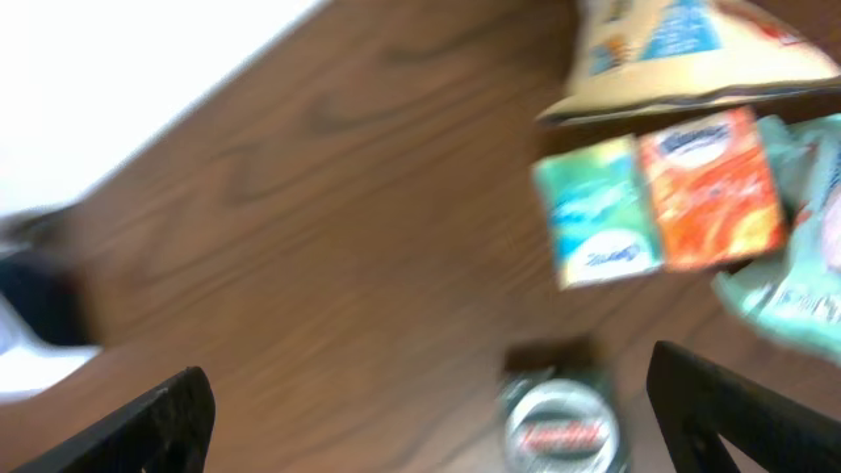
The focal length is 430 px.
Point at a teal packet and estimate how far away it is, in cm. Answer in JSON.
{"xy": [781, 293], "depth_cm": 20.1}
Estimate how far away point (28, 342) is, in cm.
35.4
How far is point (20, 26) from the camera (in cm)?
25.3
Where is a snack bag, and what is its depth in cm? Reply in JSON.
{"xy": [704, 166], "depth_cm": 21.7}
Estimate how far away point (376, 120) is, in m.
0.316
